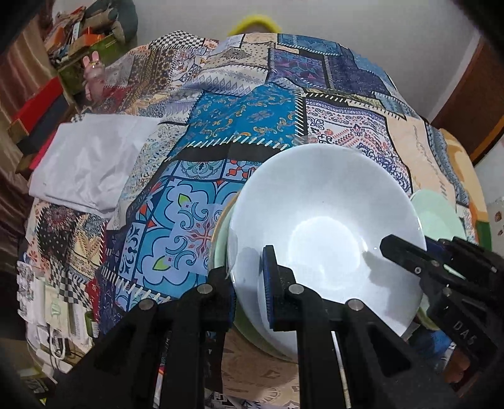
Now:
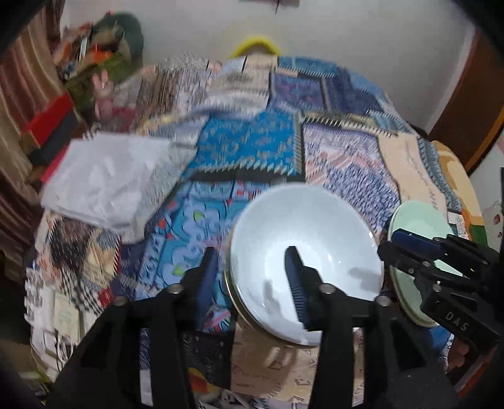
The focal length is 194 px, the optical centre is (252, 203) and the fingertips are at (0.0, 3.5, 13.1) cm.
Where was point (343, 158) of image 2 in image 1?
[350, 137]
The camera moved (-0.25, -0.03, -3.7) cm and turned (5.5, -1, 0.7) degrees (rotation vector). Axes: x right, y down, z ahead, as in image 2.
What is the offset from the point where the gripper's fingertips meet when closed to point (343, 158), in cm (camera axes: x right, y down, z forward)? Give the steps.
Same point in image 1: (350, 137)
Lens distortion: too large to triangulate
Depth: about 30.9 cm
Right of the camera: about 16.0 cm
Down from the camera: about -8.0 cm
From the fingertips = (right, down, depth) - fingertips = (16.0, -8.0, 30.9) - (0.0, 3.5, 13.1) = (16.0, -11.5, 17.8) cm
Between the fingers? no
